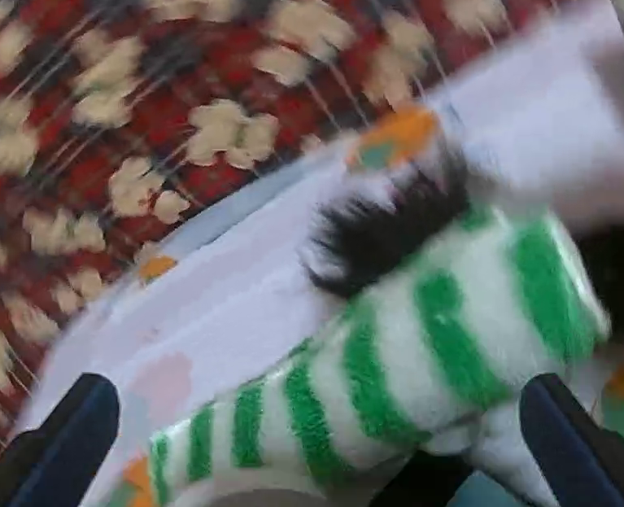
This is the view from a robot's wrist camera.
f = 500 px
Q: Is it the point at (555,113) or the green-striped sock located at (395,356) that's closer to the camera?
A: the green-striped sock located at (395,356)
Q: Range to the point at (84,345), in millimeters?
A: 457 millimeters
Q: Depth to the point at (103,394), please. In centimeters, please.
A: 10.3 centimeters
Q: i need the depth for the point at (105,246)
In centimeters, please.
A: 46.4 centimeters
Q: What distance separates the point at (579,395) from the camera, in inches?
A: 6.0 inches
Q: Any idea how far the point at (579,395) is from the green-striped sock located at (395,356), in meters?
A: 0.078 meters
